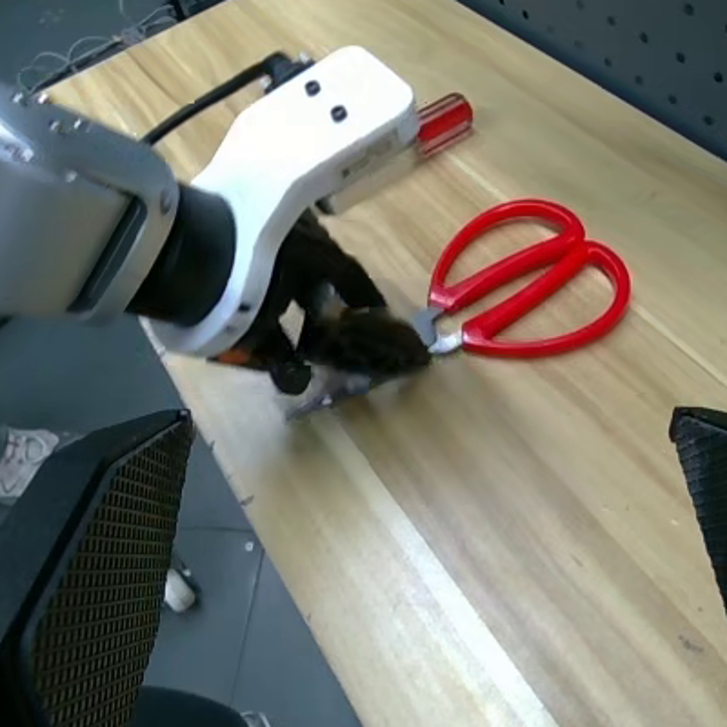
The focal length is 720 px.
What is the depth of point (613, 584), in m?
0.257
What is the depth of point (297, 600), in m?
0.276
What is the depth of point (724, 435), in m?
0.090
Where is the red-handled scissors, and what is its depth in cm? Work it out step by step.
Position in the image: (564, 255)
Edge pixels: (431, 278), (629, 278)
Size in pixels = 629 - 431 = 198 px
Physical size ≈ 9.0 cm
Depth = focal length * physical size / size in pixels = 720 * 9.0 / 198 = 32.7 cm
